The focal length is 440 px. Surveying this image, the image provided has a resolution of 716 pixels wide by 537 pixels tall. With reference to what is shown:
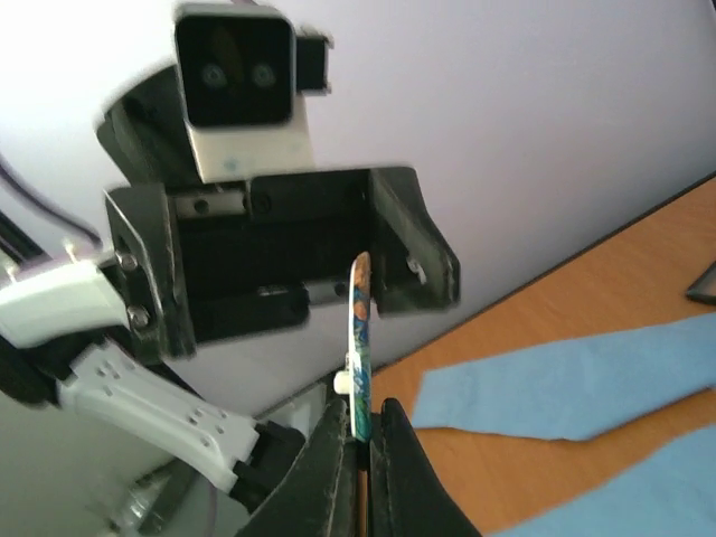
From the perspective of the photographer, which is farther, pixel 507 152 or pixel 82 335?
pixel 507 152

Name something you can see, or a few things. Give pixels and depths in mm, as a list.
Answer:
- brooch [358, 324]: 71 mm

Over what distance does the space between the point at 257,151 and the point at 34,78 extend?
0.552 metres

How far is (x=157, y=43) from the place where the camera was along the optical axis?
1.762 feet

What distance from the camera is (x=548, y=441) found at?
1.420 feet

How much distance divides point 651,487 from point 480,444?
168mm

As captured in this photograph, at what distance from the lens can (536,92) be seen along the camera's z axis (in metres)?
0.609

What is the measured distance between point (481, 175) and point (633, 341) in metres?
0.314

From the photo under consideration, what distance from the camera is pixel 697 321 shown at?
0.430 metres

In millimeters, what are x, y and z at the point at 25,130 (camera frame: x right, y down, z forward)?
(-443, -181, 576)

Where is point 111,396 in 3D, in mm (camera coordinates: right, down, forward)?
(-239, 127, 422)

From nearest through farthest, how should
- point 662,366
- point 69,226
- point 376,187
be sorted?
point 376,187 → point 662,366 → point 69,226

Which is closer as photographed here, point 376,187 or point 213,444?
point 376,187

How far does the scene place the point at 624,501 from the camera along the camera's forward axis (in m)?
0.349

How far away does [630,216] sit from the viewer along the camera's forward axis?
0.688 m

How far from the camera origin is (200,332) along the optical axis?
7.06 inches

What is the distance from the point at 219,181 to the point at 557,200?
2.029 feet

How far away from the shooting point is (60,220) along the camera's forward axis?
2.060ft
